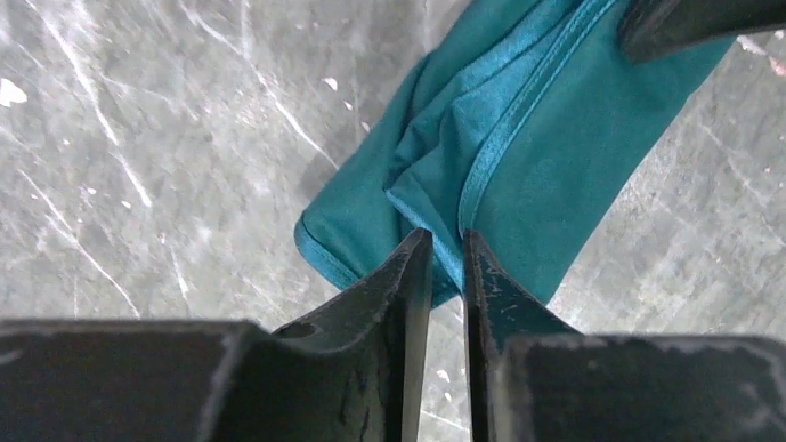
### If the gripper moves 20mm in the direction it points, is it still short of the cloth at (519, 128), or not?
yes

### The gripper must shift which way to line up with the cloth, left or right?
right

